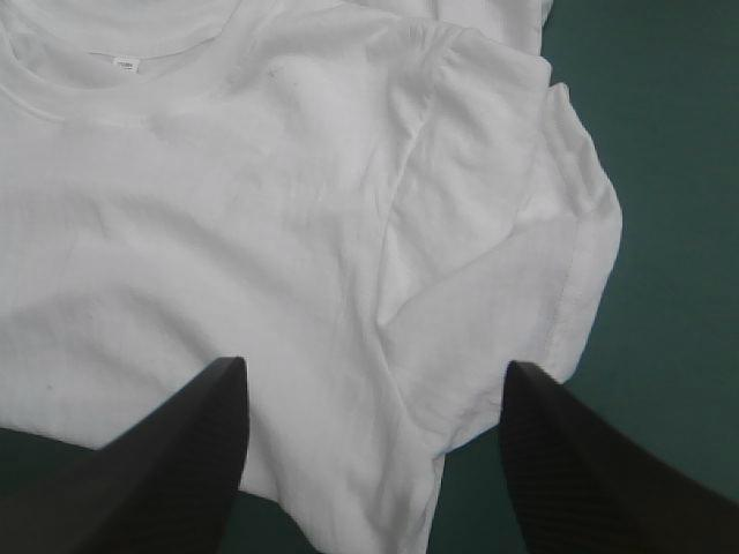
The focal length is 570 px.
Operator: Which of the point at 581,371 and the point at 149,98 is at the front, depth-wise?
Robot: The point at 581,371.
Operator: For the log: distance between the point at 363,525 and the point at 43,358? (Unit: cm)
Robot: ~18.6 cm
Operator: the point at 701,397 or the point at 213,17 nearer to camera
Robot: That's the point at 701,397.
Operator: what depth is the point at 363,525 at
(Unit: cm)
Robot: I'd estimate 25.3 cm.
Operator: What's the range from the camera to the point at 366,90? (Unit: cm)
Robot: 29.5 cm.
